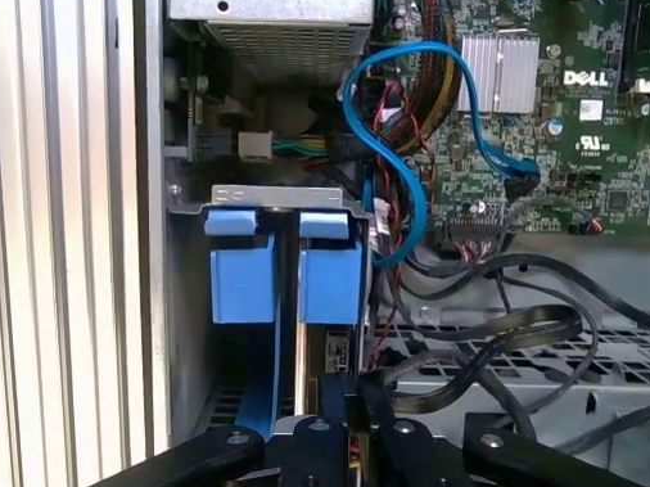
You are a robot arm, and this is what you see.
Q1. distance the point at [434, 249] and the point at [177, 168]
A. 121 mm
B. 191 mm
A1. B.

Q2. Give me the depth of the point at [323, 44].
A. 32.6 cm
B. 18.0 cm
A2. B.

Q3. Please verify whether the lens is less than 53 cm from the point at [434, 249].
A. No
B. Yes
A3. B.

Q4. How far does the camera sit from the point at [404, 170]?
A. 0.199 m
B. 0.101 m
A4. A.

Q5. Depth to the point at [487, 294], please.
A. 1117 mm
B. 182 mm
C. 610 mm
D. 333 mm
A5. D.

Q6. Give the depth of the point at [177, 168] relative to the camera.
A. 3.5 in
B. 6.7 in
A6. B.

